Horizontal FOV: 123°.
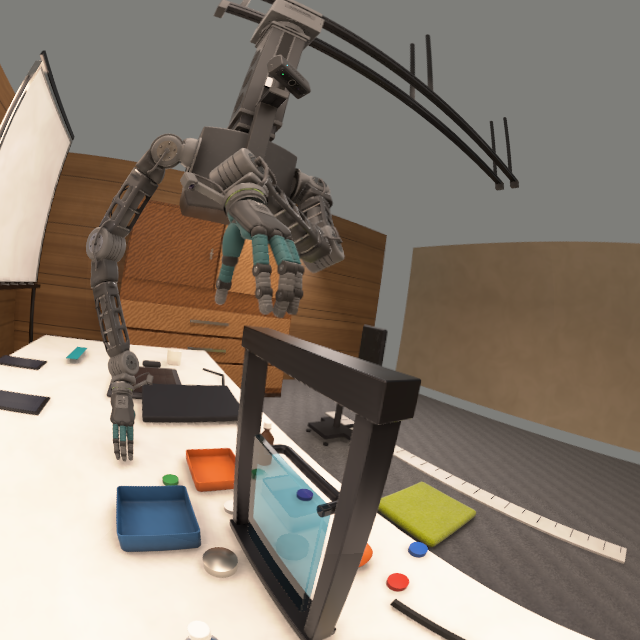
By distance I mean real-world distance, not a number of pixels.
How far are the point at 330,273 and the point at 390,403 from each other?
477.5 centimetres

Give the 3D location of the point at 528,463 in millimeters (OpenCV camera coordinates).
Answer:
(2078, 1430, 2224)

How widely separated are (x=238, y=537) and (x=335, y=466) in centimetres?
187.7

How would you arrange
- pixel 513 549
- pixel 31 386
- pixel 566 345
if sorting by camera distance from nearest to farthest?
pixel 31 386
pixel 513 549
pixel 566 345

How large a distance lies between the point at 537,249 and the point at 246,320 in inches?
175.71

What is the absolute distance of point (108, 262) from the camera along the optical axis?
687 mm

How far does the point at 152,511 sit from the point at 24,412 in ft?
2.000

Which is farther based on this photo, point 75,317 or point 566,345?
point 566,345

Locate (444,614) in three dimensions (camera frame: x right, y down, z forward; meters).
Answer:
(0.200, 0.473, 0.280)

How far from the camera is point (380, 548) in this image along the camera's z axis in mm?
464

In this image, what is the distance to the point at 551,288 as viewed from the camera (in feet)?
11.695

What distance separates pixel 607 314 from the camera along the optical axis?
277.0 centimetres

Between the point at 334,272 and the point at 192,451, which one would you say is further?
the point at 334,272

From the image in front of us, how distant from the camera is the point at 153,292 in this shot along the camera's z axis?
2772mm

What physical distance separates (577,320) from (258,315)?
174.82 inches

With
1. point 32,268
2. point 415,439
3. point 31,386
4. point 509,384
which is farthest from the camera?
point 509,384

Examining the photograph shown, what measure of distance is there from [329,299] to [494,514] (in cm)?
398.8

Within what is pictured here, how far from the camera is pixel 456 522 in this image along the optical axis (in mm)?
1370

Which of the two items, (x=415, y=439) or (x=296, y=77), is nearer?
(x=296, y=77)

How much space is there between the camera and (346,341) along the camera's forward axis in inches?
206.77

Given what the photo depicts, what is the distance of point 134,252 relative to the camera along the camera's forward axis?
101.85 inches

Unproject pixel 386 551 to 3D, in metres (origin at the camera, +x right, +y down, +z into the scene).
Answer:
(0.131, 0.457, 0.455)

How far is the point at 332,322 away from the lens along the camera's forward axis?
198.53 inches
